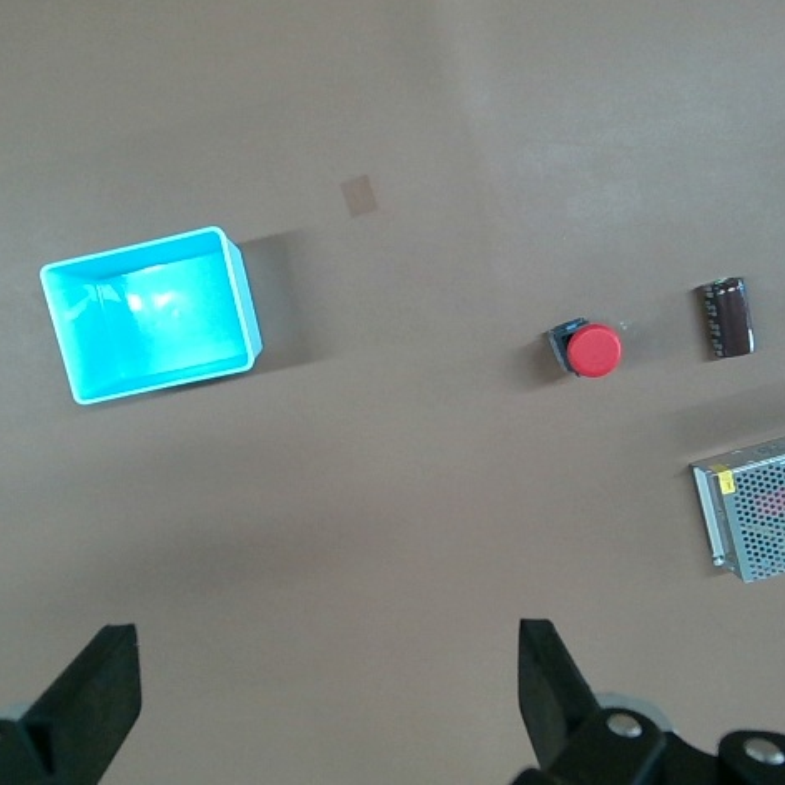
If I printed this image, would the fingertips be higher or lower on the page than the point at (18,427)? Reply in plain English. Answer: In the image, the fingertips appear lower than the point at (18,427).
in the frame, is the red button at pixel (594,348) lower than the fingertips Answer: No.
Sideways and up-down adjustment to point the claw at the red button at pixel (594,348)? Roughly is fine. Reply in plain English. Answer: Depth aside, aligning with the red button at pixel (594,348) needs a move of 7 inches right and 3 inches up.
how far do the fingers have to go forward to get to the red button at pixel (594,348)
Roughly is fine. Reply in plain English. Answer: Only counting the approach direction, the red button at pixel (594,348) is forward of the fingertip plane by 12 inches.
